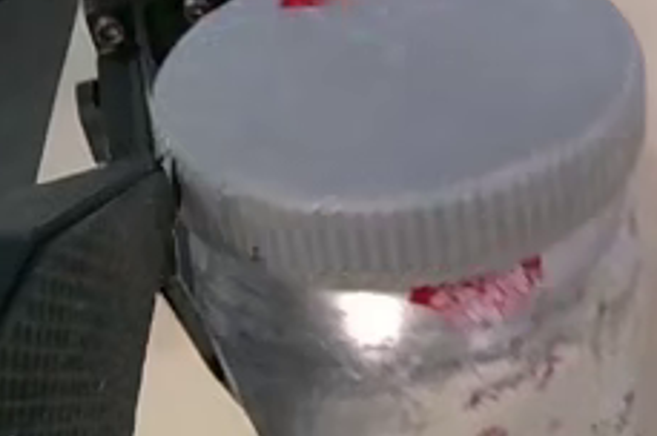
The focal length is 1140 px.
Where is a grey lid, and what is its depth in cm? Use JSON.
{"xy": [423, 113], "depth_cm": 10.2}
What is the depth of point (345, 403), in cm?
10.1
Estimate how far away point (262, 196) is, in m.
0.095
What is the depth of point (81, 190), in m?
0.084
